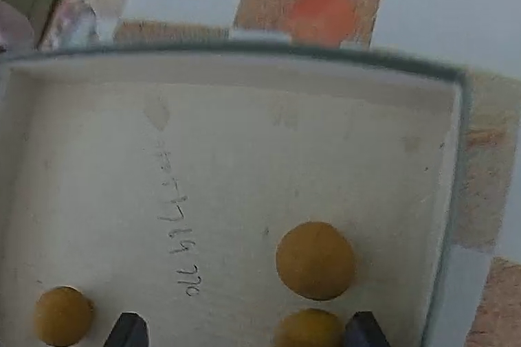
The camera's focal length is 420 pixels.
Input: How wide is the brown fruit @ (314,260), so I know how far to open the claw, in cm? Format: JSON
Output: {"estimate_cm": 2.6}
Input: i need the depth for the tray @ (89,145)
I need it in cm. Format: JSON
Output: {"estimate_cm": 18.7}
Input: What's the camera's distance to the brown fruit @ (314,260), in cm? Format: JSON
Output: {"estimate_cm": 12.7}
